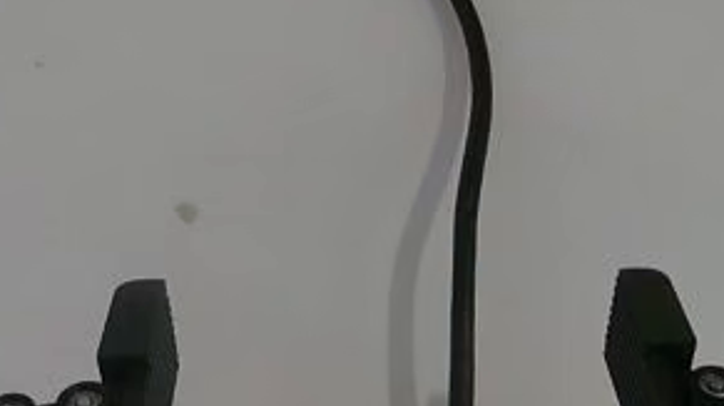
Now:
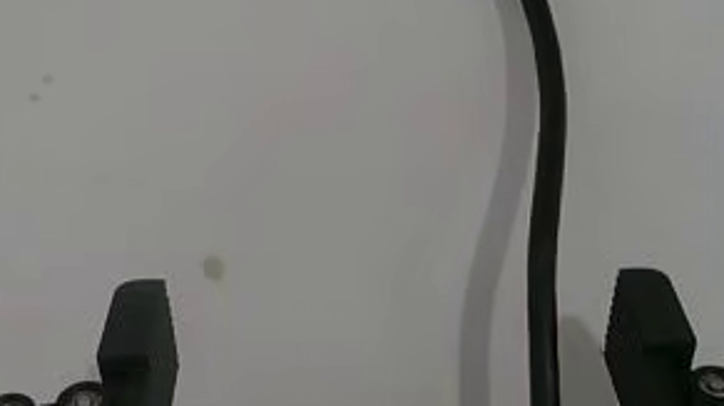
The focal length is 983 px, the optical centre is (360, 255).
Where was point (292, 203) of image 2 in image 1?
[253, 174]
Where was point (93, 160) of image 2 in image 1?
[82, 123]
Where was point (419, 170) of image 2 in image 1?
[363, 158]
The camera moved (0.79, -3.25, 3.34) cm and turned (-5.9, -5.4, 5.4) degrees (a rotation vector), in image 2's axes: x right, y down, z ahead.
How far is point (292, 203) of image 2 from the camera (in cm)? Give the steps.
Same point in image 1: (253, 174)
Lens distortion: small
With the camera's turn undone = (253, 174) rotated by (5.9, 5.4, -5.4) degrees = (333, 78)
Disparity in y = 78 - 203 = -125 px
Pixels from centre = 78 - 255 = -177 px
Depth = (focal length × move down - pixels from centre × move ahead) / disparity = (983 × (-3.25) - (-177) × 3.34) / (-125) = (-3194.75 - (-591.18)) / (-125) = -2603.57 / (-125) = 20.8 cm
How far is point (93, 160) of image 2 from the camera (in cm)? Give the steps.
Same point in image 1: (82, 123)
Lens distortion: small
With the camera's turn undone = (82, 123) rotated by (5.9, 5.4, -5.4) degrees = (160, 45)
Disparity in y = 45 - 160 = -115 px
Pixels from centre = 45 - 255 = -210 px
Depth = (focal length × move down - pixels from centre × move ahead) / disparity = (983 × (-3.25) - (-210) × 3.34) / (-115) = (-3194.75 - (-701.4)) / (-115) = -2493.35 / (-115) = 21.7 cm
